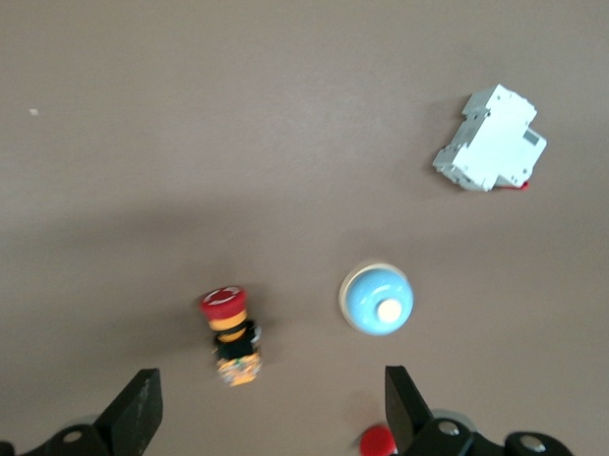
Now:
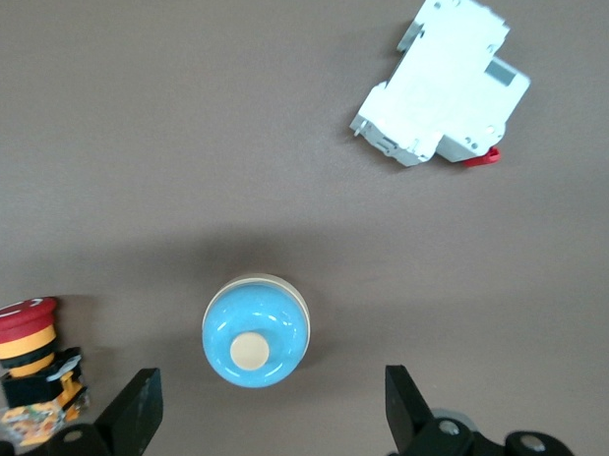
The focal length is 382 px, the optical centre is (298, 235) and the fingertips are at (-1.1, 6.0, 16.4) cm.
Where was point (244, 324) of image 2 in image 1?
[383, 294]
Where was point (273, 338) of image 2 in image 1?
[400, 302]
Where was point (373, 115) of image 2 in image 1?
[460, 163]
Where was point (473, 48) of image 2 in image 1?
[517, 123]
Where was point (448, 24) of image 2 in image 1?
[504, 108]
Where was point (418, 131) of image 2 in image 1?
[486, 172]
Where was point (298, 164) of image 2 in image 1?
[398, 187]
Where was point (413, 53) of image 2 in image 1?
[484, 126]
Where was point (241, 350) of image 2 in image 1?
[385, 310]
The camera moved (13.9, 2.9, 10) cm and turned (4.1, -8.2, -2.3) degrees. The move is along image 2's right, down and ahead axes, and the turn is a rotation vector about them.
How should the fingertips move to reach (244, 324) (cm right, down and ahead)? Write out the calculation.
In image 1: (383, 294)
Lens distortion: small
With the camera's turn undone = (383, 294) rotated by (-4.1, 8.2, 2.3) degrees = (441, 330)
Shift in x = 441 - 244 = 197 px
Pixels from centre = 441 - 298 = 143 px
Depth = (focal length * move right - pixels from centre * move ahead) / shift = (382 * 13.9 - 143 * 10) / 197 = (5309.8 - 1430) / 197 = 3879.8 / 197 = 19.7 cm
Right of the camera = (x - centre x) * depth / focal length = (244 - 298) * 19.7 / 382 = -2.8 cm
Down from the camera = (y - centre y) * depth / focal length = (324 - 235) * 19.7 / 382 = 4.6 cm
From the fingertips = (right, down, depth) - fingertips = (-2.8, 4.6, 19.7) - (-1.1, 6.0, 16.4) = (-1.7, -1.4, 3.3) cm
Would the fingertips close on that exact spot? no
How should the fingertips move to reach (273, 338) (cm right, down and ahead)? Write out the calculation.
In image 1: (400, 302)
Lens distortion: small
With the camera's turn undone = (400, 302) rotated by (-4.1, 8.2, 2.3) degrees = (460, 340)
Shift in x = 460 - 273 = 187 px
Pixels from centre = 460 - 298 = 162 px
Depth = (focal length * move right - pixels from centre * move ahead) / shift = (382 * 13.9 - 162 * 10) / 187 = (5309.8 - 1620) / 187 = 3689.8 / 187 = 19.7 cm
Right of the camera = (x - centre x) * depth / focal length = (273 - 298) * 19.7 / 382 = -1.3 cm
Down from the camera = (y - centre y) * depth / focal length = (338 - 235) * 19.7 / 382 = 5.3 cm
From the fingertips = (right, down, depth) - fingertips = (-1.3, 5.3, 19.7) - (-1.1, 6.0, 16.4) = (-0.2, -0.7, 3.3) cm
Would the fingertips close on that exact spot? no
